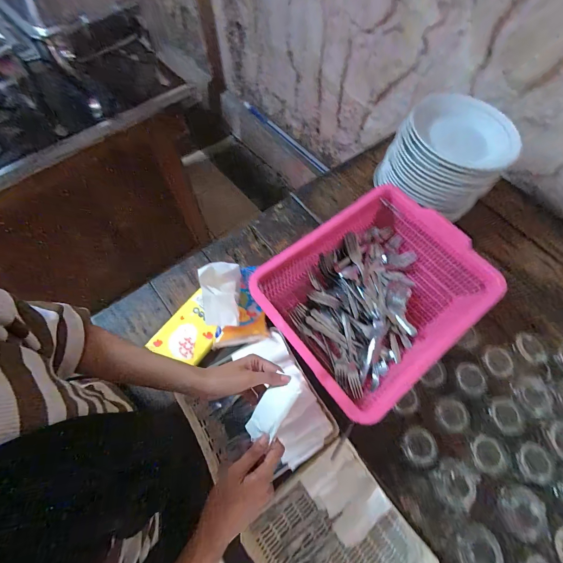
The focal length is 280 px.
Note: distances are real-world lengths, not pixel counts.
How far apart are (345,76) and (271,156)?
61.7 centimetres

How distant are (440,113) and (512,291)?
1.491ft

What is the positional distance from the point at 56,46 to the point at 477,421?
3.313 feet

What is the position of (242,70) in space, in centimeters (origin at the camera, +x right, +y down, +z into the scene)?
(-20.0, -109.5, 146.4)

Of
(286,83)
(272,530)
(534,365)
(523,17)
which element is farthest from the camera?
(286,83)

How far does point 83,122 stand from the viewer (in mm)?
698

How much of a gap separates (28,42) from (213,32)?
1.096 m

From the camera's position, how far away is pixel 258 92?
148.3 centimetres

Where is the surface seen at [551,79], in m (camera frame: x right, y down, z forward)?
(0.617, -0.462, 0.643)

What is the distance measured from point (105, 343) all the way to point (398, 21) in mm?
1097

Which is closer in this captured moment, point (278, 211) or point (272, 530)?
point (272, 530)

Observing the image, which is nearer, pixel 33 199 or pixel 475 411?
pixel 475 411

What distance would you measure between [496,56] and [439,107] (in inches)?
11.27

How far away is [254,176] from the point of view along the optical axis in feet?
5.733

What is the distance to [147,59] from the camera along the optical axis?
2.320 ft

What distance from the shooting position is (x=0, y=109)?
645 mm

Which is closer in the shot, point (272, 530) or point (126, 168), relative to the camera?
point (272, 530)

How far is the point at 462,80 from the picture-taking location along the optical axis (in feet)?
2.552

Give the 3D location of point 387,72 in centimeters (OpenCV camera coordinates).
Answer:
(36.3, -71.3, 95.9)

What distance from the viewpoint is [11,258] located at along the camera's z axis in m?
0.691

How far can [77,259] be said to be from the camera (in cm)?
76.7

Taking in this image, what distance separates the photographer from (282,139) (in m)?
1.476

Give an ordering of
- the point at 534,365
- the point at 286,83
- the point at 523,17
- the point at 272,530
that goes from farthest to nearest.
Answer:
1. the point at 286,83
2. the point at 523,17
3. the point at 534,365
4. the point at 272,530
